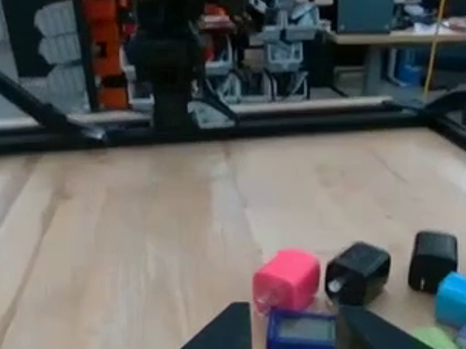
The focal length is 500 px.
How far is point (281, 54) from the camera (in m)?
2.235
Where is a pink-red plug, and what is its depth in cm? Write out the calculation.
Pixel: (288, 277)
Edge pixels: (252, 281), (318, 281)
Apparent span = 318 − 252 = 66 px
True span ≈ 4.7 cm
Depth = focal length × true span ÷ apparent span = 500 × 4.7 ÷ 66 = 35.6 cm
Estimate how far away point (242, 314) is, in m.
0.099
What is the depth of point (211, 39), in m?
2.256
